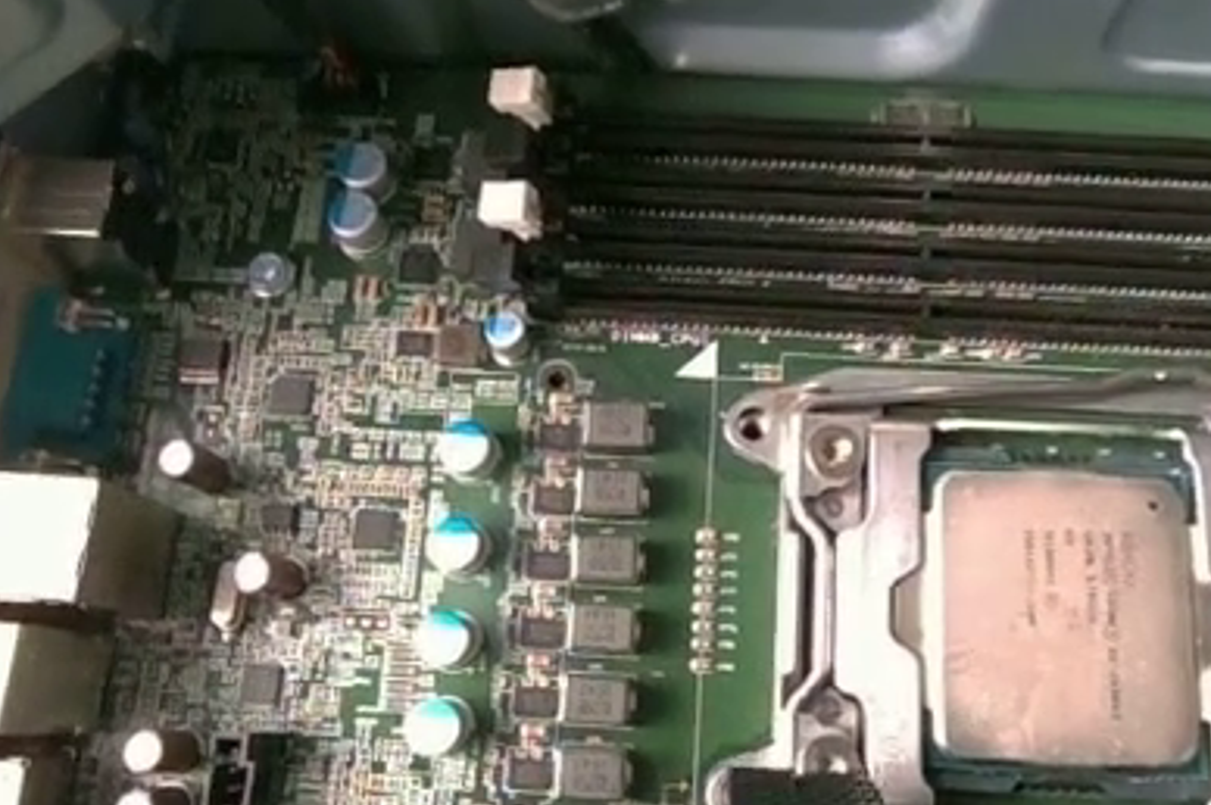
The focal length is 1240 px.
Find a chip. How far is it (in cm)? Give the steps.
Pixel: (1059, 575)
Edges: (1062, 469), (1062, 765)
Span in the image = 765 - 469 = 296 px
Real span ≈ 4.3 cm
Depth = focal length · real span / span in the image = 1240 · 4.3 / 296 = 18.0 cm
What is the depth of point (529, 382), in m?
0.20
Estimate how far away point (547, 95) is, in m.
0.20
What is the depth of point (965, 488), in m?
0.19
